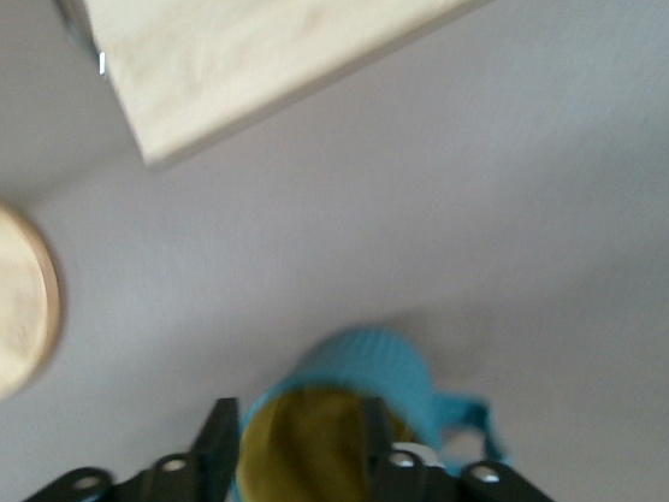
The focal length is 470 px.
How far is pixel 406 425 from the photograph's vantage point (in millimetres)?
189

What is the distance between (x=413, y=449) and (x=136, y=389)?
23.1 cm

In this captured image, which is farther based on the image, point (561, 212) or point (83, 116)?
point (83, 116)

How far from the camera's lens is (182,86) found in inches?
10.16

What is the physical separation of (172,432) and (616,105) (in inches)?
12.46

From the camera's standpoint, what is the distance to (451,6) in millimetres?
235

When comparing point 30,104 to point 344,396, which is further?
point 30,104

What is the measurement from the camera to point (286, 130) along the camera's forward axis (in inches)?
10.35

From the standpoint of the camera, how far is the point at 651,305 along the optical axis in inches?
9.37

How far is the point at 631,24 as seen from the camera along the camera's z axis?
0.231 m

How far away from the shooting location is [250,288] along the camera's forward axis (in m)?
0.276

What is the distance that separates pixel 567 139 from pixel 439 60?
78 mm

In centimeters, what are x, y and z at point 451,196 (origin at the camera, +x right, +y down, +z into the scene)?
(6.3, -2.9, 25.0)

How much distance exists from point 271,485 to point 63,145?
0.790ft

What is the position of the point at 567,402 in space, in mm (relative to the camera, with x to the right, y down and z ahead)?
(124, 81, 248)

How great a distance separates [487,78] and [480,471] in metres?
0.202

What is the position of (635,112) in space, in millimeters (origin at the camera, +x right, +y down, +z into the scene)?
(151, -70, 233)

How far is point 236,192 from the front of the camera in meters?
0.272

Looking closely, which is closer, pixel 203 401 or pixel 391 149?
pixel 391 149

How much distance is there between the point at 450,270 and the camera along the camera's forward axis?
0.253 m

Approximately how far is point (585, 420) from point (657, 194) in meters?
0.123
